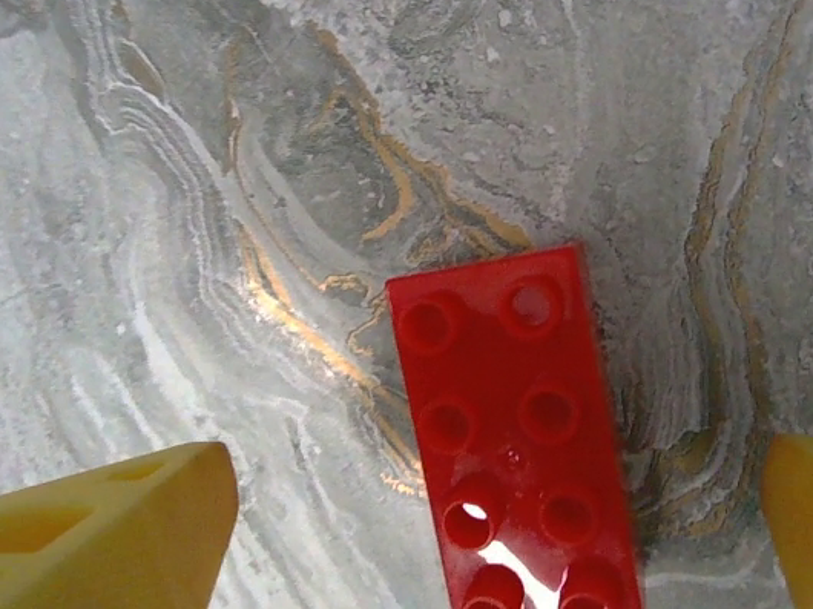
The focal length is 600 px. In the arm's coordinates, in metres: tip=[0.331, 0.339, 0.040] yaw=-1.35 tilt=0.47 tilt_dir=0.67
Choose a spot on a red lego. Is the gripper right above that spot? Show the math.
Red lego: at (514, 425)
Spot straight below the gripper: (502, 463)
Error right in the picture ≈ 0.002 m
Error up in the picture ≈ 0.006 m
Picture right, in the arm's axes = (cos(yaw), sin(yaw)) = (cos(-1.35), sin(-1.35)) = (0.219, -0.976)
Picture up, in the arm's axes = (-sin(yaw), cos(yaw)) = (0.976, 0.219)
Move = error right · picture right + error up · picture up = 0.002 · (0.219, -0.976) + 0.006 · (0.976, 0.219) = (0.006, -0.001) m
Target = tip + move = (0.331, 0.339) + (0.006, -0.001) = (0.337, 0.338) m
Distance to move = √(0.006² + (-0.001)²) = 0.006 m
Lined up (within 0.02 m)? 0.006 < 0.02, so yes
